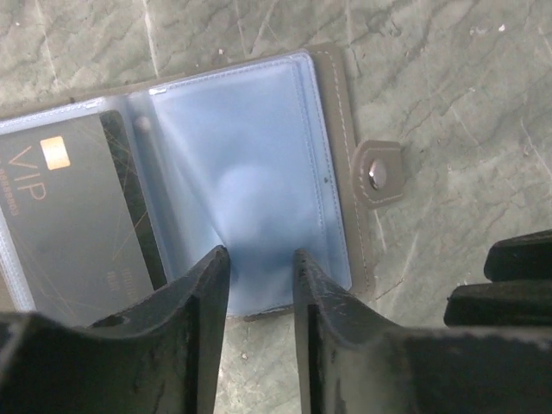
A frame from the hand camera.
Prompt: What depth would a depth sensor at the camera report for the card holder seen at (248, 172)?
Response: The card holder seen at (248, 172) sits about 0.146 m away.

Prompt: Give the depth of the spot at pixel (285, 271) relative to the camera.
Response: About 0.155 m.

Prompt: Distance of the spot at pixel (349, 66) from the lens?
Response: 0.143 m or so.

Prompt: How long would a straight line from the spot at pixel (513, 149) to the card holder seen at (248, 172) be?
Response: Roughly 0.108 m.

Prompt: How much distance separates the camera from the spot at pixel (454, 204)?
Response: I'd estimate 0.155 m.

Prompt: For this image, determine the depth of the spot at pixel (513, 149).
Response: Approximately 0.151 m.

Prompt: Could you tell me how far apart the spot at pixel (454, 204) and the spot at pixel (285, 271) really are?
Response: roughly 0.076 m

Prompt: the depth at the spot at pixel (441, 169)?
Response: It's about 0.152 m away.

